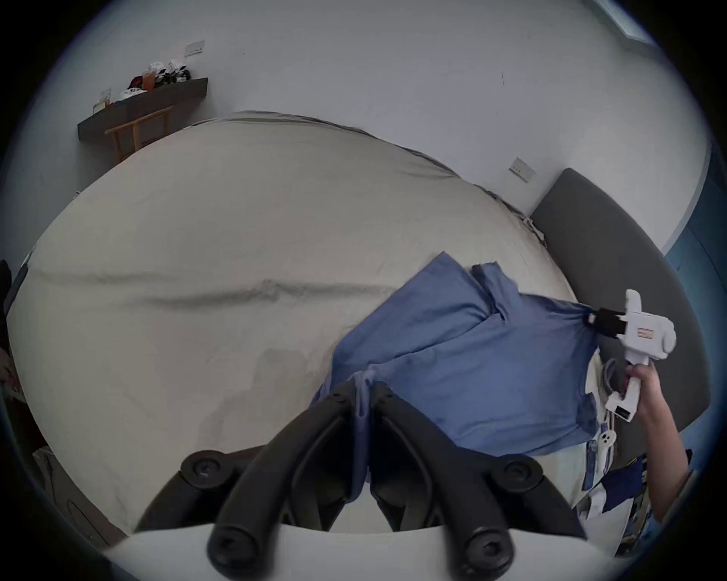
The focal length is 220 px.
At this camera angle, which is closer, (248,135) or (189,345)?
(189,345)

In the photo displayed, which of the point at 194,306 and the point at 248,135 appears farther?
the point at 248,135

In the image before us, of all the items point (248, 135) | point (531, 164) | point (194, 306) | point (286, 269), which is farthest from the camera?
point (531, 164)

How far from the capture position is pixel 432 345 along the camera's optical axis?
0.265 meters

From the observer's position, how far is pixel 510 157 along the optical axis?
0.899m

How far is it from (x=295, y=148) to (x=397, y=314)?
0.634 meters

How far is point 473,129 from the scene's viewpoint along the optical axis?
84.1cm

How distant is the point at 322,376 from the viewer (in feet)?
0.717

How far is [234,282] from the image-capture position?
0.811 ft

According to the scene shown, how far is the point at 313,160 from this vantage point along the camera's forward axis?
547 mm

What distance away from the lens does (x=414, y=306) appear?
0.995ft

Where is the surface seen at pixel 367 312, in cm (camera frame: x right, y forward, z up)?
(0.5, 28.8, -2.9)

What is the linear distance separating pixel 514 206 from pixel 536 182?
233mm

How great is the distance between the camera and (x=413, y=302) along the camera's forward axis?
1.017ft

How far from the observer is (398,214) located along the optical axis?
19.10 inches

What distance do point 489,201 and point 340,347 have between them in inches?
44.65

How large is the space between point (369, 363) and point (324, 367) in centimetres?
5.0

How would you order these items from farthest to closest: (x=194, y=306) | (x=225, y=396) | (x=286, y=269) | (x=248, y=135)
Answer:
(x=248, y=135)
(x=286, y=269)
(x=194, y=306)
(x=225, y=396)

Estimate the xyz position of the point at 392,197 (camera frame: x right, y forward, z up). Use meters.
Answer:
(0.075, 0.535, 0.249)

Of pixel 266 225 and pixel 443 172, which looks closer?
pixel 266 225

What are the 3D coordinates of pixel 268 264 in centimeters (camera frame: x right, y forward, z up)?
(-13.4, 28.2, 3.8)

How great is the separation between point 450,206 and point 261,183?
572mm

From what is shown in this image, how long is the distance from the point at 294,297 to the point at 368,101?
1136 millimetres
